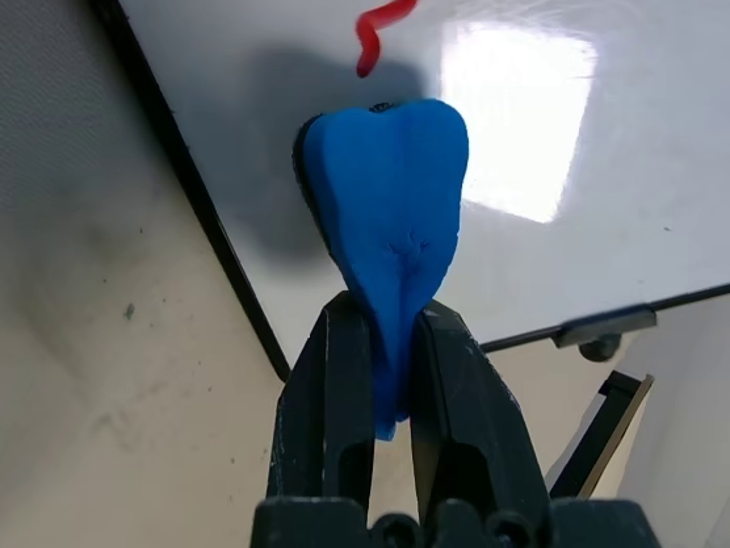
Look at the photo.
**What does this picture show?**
A dark gripper holds a squeezed blue eraser-like piece over a white board with a red mark on it.

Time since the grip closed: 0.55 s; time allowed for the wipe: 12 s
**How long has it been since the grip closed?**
It has been 0.55 s since the grip closed.

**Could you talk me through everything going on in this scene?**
A dark two-fingered gripper is pinching a soft blue piece that looks like a whiteboard eraser, squeezing its lower end narrow. Behind it is a glossy white board with dark edges, a red squiggle and a bright patch of reflected light. Around the board is a pale, slightly scuffed surface, with a dark, tan-edged object at the lower right.

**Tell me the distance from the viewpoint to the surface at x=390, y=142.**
Around 9.8 centimetres.

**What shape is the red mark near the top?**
A short, wavy squiggle

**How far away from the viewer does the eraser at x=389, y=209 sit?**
It's about 10.3 centimetres away.

